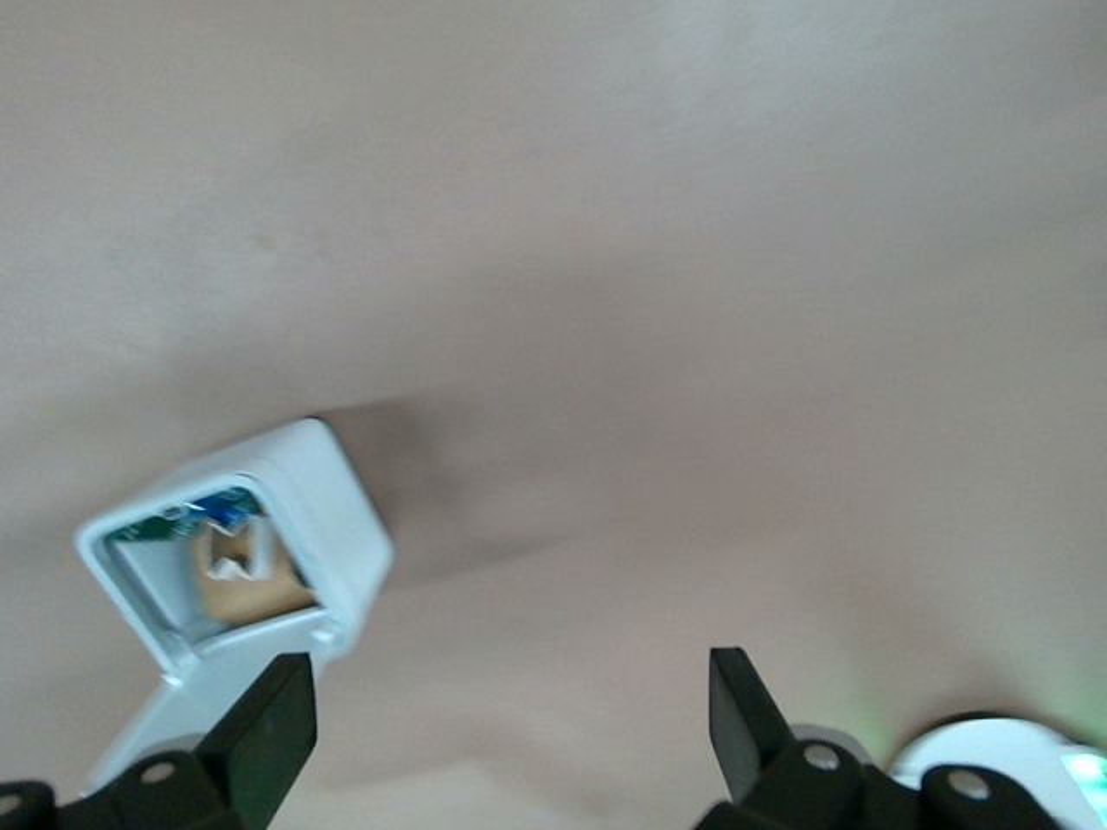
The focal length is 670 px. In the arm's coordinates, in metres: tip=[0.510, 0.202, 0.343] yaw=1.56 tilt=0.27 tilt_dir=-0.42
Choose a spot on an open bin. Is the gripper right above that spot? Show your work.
Open bin: at (338, 519)
Where the gripper would land: (589, 332)
Offset right in the image ≈ -0.177 m
Offset up in the image ≈ -0.123 m
Image right, in the arm's axes = (cos(yaw), sin(yaw)) = (cos(1.56), sin(1.56)) = (0.011, 1.000)
Image up, in the arm's axes = (-sin(yaw), cos(yaw)) = (-1.000, 0.011)
Move = offset right · image right + offset up · image up = -0.177 · (0.011, 1.000) + (-0.123) · (-1.000, 0.011) = (0.121, -0.178) m
Target = tip + move = (0.510, 0.202) + (0.121, -0.178) = (0.631, 0.024) m
Distance to move = √(0.121² + (-0.178)²) = 0.215 m
Lined up (within 0.02 m)? 0.215 ≥ 0.02, so no
